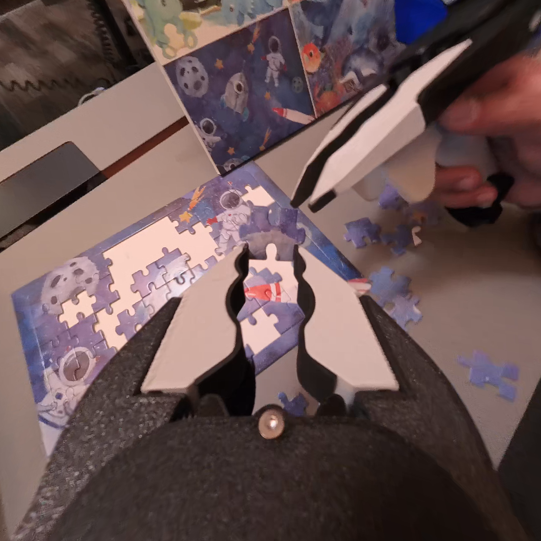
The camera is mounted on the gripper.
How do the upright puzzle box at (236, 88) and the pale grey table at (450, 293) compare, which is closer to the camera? pale grey table
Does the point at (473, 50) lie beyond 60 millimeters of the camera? Yep
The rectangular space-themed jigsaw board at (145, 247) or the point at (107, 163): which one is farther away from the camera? point at (107, 163)
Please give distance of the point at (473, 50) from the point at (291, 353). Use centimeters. 20.7
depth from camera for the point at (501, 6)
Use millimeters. 107
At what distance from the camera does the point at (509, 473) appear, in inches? 6.0
